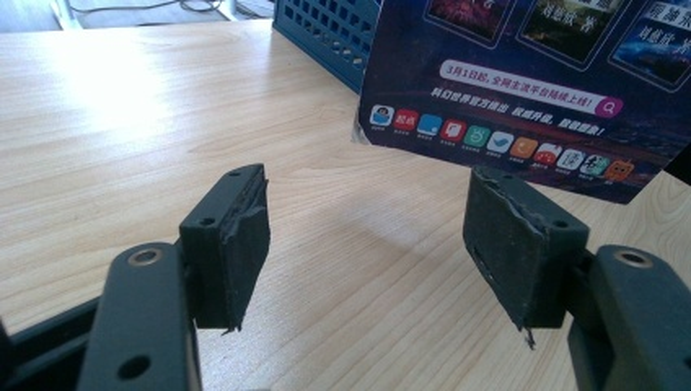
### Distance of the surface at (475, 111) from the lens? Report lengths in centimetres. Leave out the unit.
20.0

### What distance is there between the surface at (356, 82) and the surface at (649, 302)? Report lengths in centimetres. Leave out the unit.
35.3

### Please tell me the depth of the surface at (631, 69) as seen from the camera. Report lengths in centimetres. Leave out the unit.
17.6

